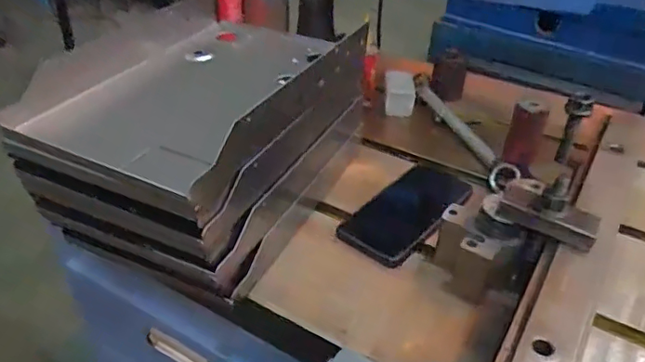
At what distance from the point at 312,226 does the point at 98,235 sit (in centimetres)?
26.2

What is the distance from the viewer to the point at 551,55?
4.028 feet

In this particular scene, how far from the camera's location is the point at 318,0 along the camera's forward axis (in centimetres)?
92.9

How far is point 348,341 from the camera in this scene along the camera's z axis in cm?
46.1

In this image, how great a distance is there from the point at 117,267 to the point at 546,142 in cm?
56.4

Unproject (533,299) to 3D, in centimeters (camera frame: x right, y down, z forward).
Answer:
(16.0, 9.0, 40.7)

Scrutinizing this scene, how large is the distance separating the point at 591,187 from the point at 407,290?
0.206 metres

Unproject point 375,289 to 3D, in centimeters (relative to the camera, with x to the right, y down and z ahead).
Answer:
(5.2, 10.5, 52.0)

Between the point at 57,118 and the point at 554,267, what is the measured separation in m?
0.450

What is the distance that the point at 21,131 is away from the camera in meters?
0.467

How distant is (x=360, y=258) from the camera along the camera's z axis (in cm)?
55.2

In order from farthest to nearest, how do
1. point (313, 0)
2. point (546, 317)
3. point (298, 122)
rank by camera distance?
point (313, 0) > point (298, 122) > point (546, 317)

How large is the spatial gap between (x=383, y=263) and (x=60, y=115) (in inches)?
13.22

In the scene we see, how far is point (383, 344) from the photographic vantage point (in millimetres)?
464

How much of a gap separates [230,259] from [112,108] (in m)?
0.211

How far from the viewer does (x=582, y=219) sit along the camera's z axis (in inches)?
17.80

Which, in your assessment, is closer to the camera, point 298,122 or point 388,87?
point 298,122

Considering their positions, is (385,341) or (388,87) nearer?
(385,341)

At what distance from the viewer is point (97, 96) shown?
0.521 m

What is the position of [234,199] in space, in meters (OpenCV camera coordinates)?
(-0.072, 0.015, 0.437)

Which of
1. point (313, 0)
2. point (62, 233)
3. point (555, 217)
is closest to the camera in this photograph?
point (555, 217)

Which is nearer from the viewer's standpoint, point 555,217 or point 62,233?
point 555,217

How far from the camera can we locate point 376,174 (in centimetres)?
66.9
